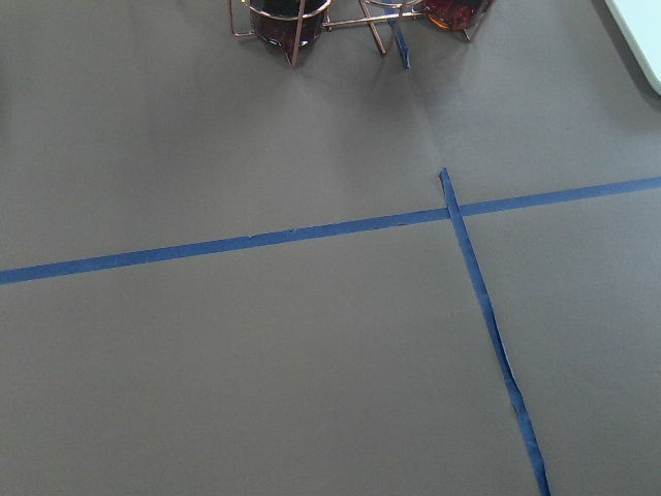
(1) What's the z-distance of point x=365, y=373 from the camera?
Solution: It's about 13.5 inches away.
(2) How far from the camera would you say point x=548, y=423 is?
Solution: I'd estimate 13.7 inches.
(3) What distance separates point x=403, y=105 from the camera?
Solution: About 17.2 inches from the camera.
